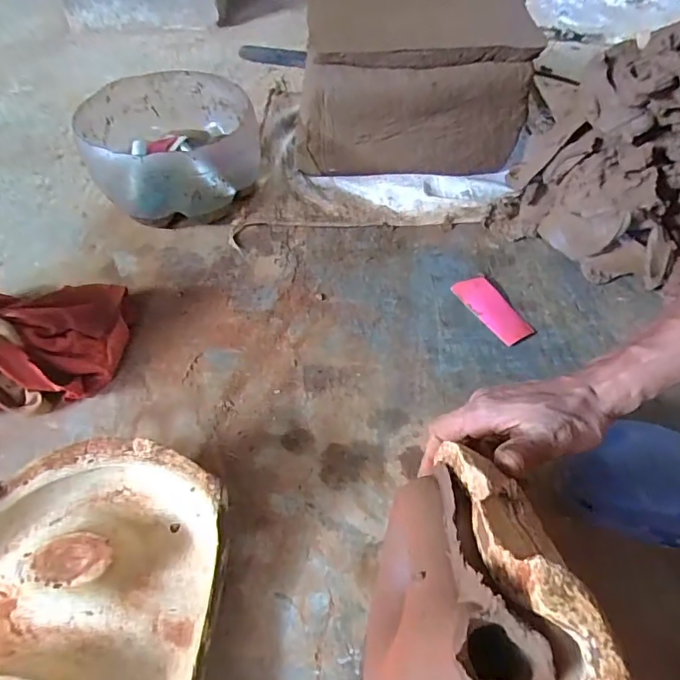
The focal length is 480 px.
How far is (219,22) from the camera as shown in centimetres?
114.4

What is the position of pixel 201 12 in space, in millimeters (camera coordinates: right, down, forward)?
(-324, -767, 1114)

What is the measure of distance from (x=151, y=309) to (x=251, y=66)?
676 millimetres

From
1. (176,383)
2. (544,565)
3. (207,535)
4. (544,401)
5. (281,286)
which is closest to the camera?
(544,565)

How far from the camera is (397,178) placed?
71.0cm

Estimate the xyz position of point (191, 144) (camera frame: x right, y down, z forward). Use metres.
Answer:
(-0.241, -0.316, 0.772)

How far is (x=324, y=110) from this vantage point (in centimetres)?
65.8

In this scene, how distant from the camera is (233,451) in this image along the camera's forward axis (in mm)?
487

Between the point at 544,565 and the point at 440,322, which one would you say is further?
the point at 440,322

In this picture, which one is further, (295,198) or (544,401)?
(295,198)

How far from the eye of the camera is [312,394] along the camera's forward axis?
1.722ft

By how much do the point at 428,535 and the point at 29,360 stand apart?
443mm

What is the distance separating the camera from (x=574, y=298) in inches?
23.80

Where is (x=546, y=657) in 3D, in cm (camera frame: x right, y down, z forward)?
(7.1, 10.9, 16.3)

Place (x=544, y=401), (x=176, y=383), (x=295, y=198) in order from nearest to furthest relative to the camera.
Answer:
(x=544, y=401), (x=176, y=383), (x=295, y=198)

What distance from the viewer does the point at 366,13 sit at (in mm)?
722

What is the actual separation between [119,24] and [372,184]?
2.859ft

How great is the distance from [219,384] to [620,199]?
1.670ft

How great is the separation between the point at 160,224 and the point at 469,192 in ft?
1.48

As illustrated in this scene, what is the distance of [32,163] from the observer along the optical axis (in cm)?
79.5

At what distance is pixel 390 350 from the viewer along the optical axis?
0.56m

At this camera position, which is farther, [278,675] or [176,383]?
[176,383]

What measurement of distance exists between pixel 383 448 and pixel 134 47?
3.620 ft
